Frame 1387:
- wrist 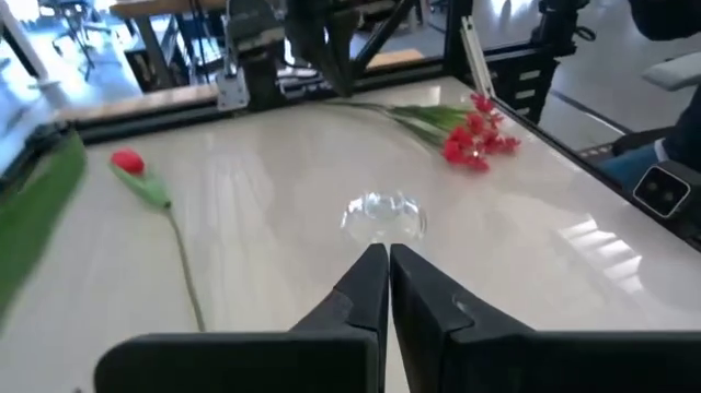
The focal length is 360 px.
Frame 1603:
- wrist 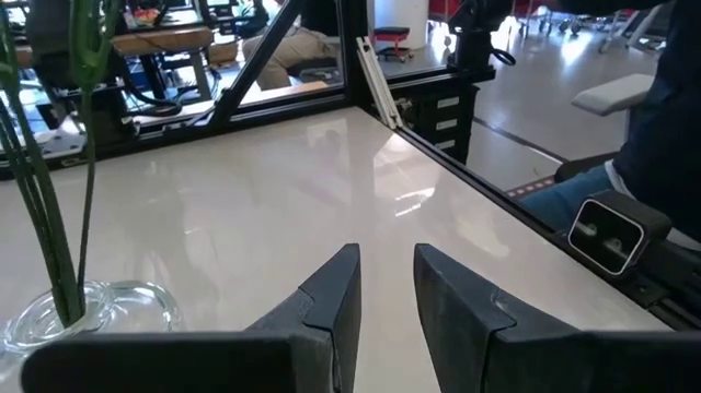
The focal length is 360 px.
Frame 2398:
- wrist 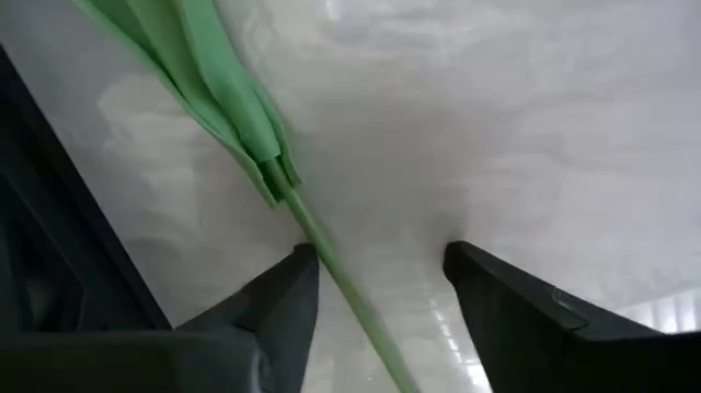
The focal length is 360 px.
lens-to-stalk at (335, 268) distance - 109 millimetres
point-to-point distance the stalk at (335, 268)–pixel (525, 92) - 72 millimetres
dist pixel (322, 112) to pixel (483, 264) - 56 millimetres
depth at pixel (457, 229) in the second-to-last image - 317 millimetres
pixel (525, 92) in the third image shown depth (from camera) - 89 millimetres
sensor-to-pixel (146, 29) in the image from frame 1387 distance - 1521 millimetres
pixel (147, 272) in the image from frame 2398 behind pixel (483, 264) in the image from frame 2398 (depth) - 23 millimetres
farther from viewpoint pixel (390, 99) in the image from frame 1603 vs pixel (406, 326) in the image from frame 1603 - pixel (390, 99) in the image from frame 1603
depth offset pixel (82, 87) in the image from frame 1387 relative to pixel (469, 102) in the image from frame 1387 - 2282 millimetres
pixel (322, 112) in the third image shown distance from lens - 90 millimetres
